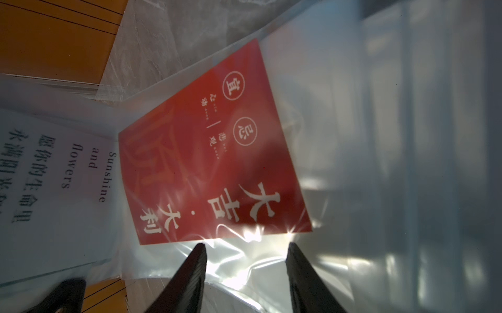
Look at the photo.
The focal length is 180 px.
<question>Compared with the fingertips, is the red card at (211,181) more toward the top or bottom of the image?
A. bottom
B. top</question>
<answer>B. top</answer>
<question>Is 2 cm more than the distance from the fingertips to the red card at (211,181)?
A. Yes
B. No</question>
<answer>B. No</answer>
